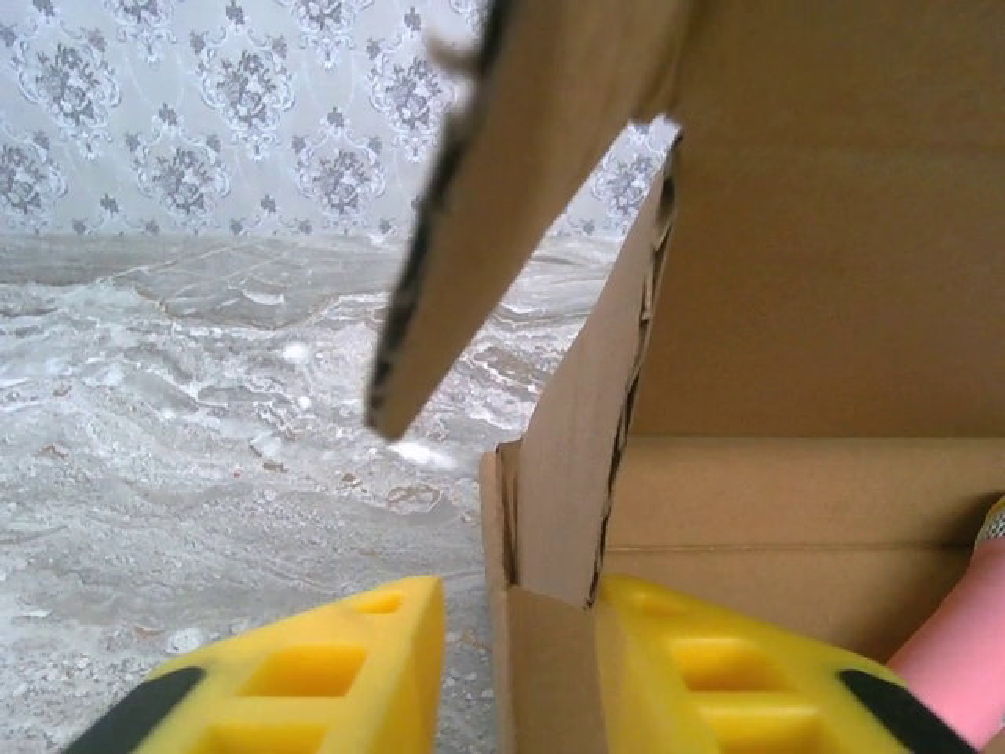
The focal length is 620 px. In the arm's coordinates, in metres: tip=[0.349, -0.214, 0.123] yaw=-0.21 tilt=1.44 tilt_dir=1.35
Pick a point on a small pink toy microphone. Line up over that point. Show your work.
Small pink toy microphone: at (950, 663)
Spot straight below the gripper: below the image
Gap right in the image: about 0.125 m
Gap up in the image: about 0.040 m
Image right, in the arm's axes = (cos(yaw), sin(yaw)) = (cos(-0.21), sin(-0.21)) = (0.978, -0.208)
Image up, in the arm's axes = (-sin(yaw), cos(yaw)) = (0.208, 0.978)
Move = gap right * image right + gap up * image up = 0.125 * (0.978, -0.208) + 0.040 * (0.208, 0.978) = (0.131, 0.013) m
New position = tip + move = (0.349, -0.214) + (0.131, 0.013) = (0.480, -0.201) m
Distance to move = sqrt(0.131^2 + 0.013^2) = 0.132 m
Lined up before the move (within 0.02 m)? 0.132 >= 0.02, so no
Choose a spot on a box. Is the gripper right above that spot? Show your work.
Box: at (765, 435)
Spot straight below the gripper: below the image
Gap right in the image: about 0.081 m
Gap up in the image: about 0.094 m
Image right, in the arm's axes = (cos(yaw), sin(yaw)) = (cos(-0.21), sin(-0.21)) = (0.978, -0.208)
Image up, in the arm's axes = (-sin(yaw), cos(yaw)) = (0.208, 0.978)
Move = gap right * image right + gap up * image up = 0.081 * (0.978, -0.208) + 0.094 * (0.208, 0.978) = (0.099, 0.075) m
New position = tip + move = (0.349, -0.214) + (0.099, 0.075) = (0.448, -0.139) m
Distance to move = sqrt(0.099^2 + 0.075^2) = 0.124 m
Lined up (within 0.02 m)? 0.124 >= 0.02, so no
